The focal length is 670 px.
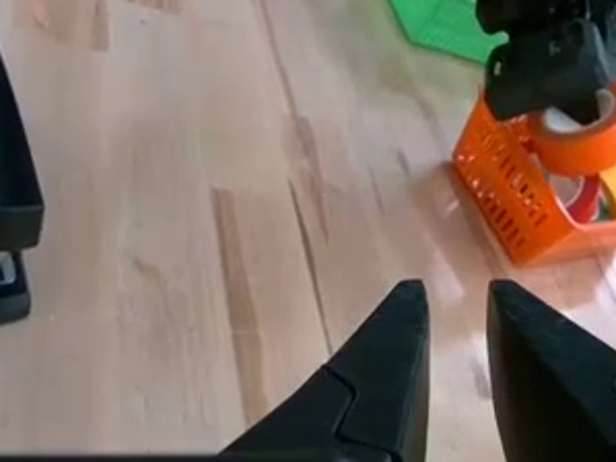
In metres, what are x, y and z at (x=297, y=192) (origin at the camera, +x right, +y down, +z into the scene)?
(-0.004, -0.020, 0.352)

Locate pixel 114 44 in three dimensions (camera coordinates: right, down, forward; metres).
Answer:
(-0.098, -0.096, 0.358)

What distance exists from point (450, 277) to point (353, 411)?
12.19 inches

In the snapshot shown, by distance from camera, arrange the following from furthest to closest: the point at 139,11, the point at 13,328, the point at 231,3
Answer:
the point at 231,3
the point at 139,11
the point at 13,328

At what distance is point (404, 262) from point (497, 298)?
26.2 centimetres

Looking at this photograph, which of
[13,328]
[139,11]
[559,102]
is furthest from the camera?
[139,11]

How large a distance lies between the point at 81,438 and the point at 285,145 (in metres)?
0.19

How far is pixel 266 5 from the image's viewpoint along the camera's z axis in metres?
0.45

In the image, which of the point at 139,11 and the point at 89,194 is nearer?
the point at 89,194

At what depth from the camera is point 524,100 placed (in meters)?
0.30

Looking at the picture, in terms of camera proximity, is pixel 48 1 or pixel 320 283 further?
pixel 48 1

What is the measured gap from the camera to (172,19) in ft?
1.28

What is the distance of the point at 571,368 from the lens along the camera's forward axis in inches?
2.83

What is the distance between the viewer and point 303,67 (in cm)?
42.4

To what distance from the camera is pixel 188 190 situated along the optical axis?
1.052ft

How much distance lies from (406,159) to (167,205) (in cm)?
16.5

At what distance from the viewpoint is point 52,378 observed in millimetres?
243

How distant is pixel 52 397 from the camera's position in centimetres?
23.9

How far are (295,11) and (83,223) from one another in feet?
0.80

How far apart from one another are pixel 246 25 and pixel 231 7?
0.02 m

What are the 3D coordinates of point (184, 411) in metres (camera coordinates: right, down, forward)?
(-0.044, 0.065, 0.255)

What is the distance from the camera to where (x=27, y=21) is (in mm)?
340

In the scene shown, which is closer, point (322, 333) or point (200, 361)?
point (200, 361)
